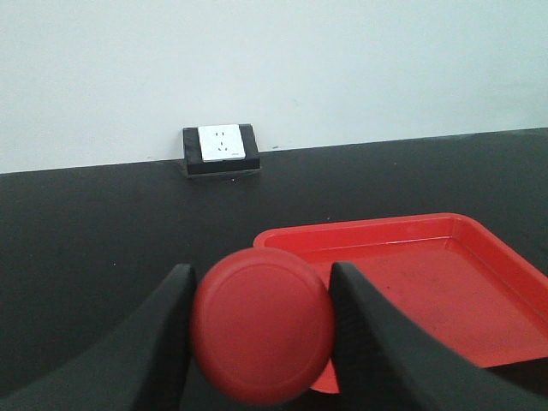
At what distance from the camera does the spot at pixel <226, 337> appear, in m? Approximately 0.080 meters.
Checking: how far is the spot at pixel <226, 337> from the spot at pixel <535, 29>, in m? Approximately 1.157 meters.
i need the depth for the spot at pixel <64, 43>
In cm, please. Approximately 75.8 centimeters.
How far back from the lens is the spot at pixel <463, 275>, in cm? Approximately 55.0 centimeters.
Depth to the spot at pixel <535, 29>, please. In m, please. Approximately 0.971 meters.
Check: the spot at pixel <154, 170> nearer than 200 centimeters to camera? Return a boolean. True
